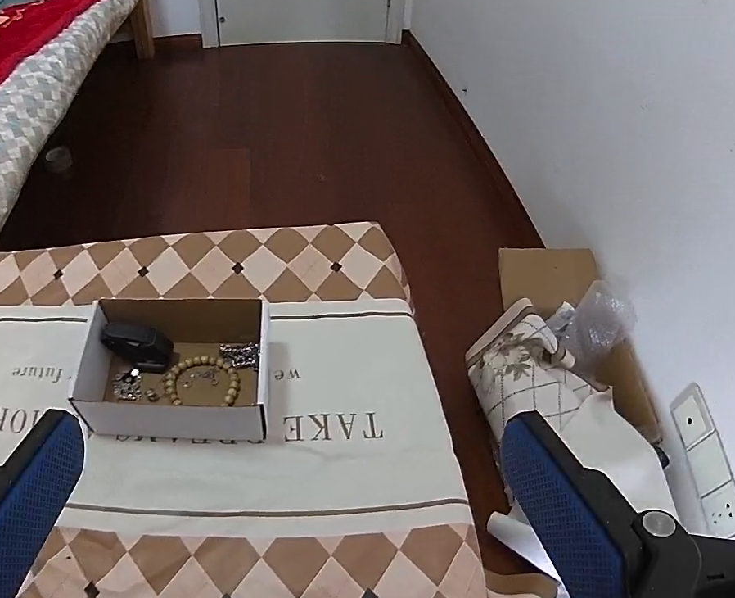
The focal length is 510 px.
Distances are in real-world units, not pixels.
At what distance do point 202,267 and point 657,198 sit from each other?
774mm

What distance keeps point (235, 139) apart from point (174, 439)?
131.0 cm

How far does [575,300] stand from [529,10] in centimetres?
75.9

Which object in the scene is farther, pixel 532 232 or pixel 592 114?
pixel 532 232

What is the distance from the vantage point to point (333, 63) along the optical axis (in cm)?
200.2

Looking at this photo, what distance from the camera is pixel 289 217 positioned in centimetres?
133.3

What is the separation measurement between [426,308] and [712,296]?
2.167ft

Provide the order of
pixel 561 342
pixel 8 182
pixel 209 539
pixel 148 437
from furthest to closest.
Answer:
pixel 561 342, pixel 8 182, pixel 148 437, pixel 209 539

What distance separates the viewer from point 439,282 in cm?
124.7

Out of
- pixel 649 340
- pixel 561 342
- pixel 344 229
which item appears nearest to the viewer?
pixel 344 229

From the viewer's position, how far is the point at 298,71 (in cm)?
192.0

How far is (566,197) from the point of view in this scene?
110.8 cm

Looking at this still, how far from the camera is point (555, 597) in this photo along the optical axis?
1.405ft

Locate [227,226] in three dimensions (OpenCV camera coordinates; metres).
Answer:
(-0.366, -0.191, 1.288)

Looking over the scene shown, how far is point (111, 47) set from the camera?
191.0 centimetres

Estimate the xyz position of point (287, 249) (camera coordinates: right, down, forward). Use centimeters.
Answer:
(-10.0, -6.2, 62.9)

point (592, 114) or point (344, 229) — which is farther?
point (592, 114)

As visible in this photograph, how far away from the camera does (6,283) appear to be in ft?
1.77

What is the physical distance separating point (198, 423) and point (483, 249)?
3.465 ft

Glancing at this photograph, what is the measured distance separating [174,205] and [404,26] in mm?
1507

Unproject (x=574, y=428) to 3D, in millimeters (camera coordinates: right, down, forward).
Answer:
(351, 217, 779)

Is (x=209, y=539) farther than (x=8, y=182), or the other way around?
(x=8, y=182)

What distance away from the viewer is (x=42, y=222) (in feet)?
4.03
